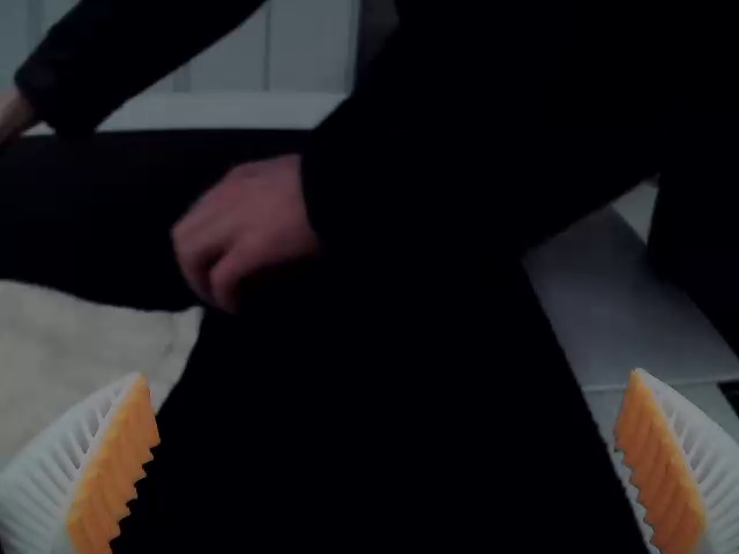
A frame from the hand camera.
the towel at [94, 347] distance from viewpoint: 40.6 centimeters
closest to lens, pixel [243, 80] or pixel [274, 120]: Pixel [274, 120]
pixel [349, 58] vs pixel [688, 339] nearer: Pixel [688, 339]
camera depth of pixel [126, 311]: 44.9 centimeters
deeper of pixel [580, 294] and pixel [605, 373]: Pixel [580, 294]
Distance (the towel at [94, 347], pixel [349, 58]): 306.9 centimeters
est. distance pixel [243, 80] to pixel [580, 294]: 302.4 centimeters
